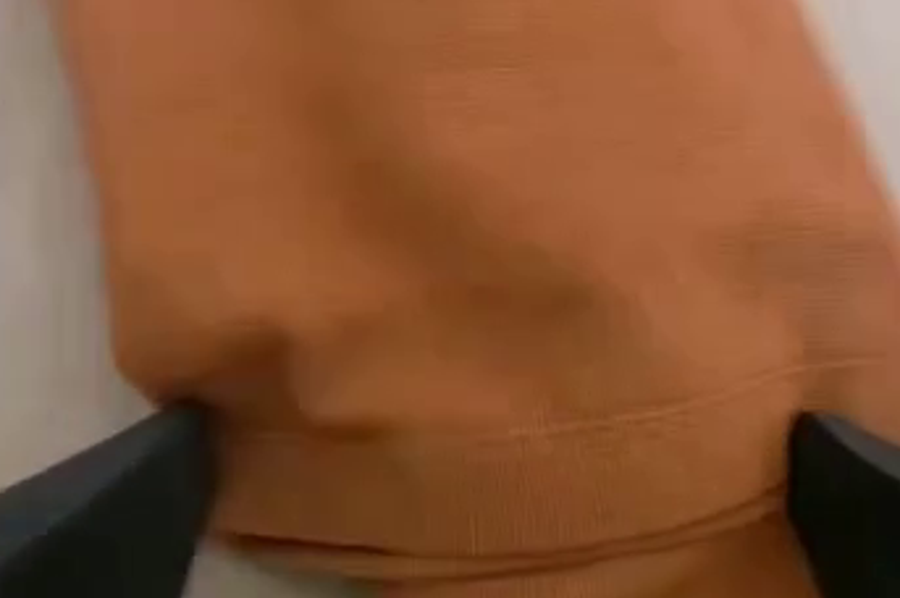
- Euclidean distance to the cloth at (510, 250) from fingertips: 25 mm
